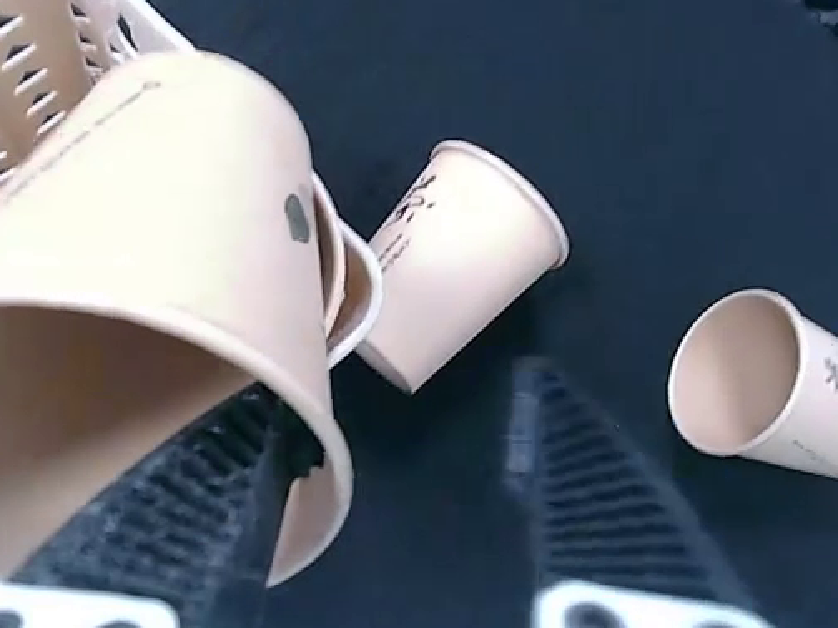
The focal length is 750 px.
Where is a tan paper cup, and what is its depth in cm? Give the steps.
Pixel: (765, 389)
Endpoints: (781, 465), (809, 321)
Span in pixels = sqrt((809 - 781)^2 + (465 - 321)^2) = 147 px
True span ≈ 6.3 cm
Distance from the camera = focal length * true span / span in pixels = 750 * 6.3 / 147 = 32.1 cm
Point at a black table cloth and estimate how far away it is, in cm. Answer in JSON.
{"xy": [539, 15], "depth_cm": 39.3}
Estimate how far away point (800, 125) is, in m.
0.40
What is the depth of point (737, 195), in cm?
38.8
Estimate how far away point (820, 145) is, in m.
0.40
